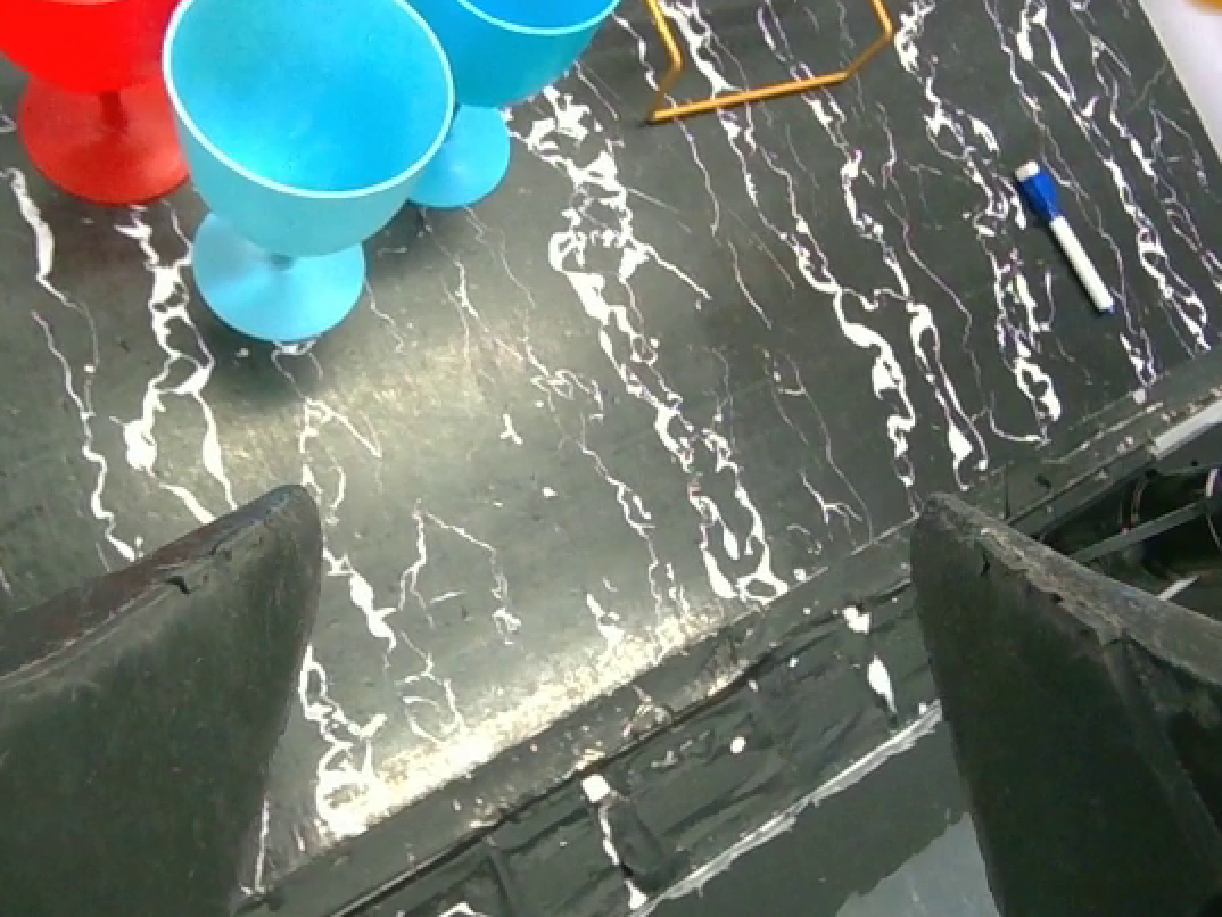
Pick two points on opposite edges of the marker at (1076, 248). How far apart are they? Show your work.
Actual size ≈ 11.0 cm
Edges: (1024, 167), (1114, 306)
Size in the image = √((1114 - 1024)² + (306 - 167)²) = 166 px
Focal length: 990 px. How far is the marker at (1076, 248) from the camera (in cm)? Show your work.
Distance = focal length · actual size / size in the image = 990 · 11.0 / 166 = 65.6 cm
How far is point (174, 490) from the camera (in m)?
0.41
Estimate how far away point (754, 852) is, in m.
0.47
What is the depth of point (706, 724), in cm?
47.9
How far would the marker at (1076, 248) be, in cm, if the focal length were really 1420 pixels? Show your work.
Distance = focal length · actual size / size in the image = 1420 · 11.0 / 166 = 94.1 cm
